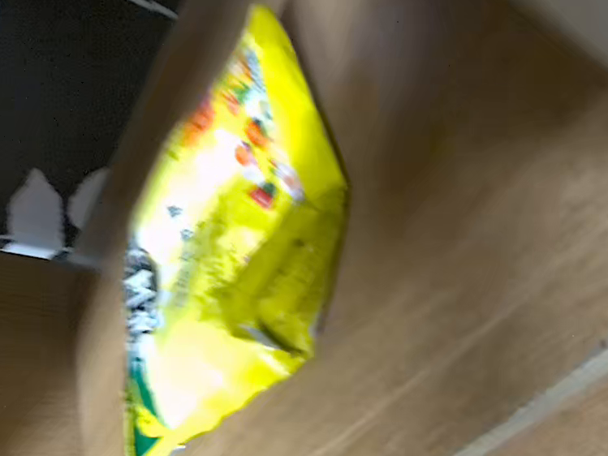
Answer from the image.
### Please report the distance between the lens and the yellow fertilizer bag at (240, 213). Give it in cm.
17.7 centimeters

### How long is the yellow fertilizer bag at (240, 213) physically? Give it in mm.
141 millimeters

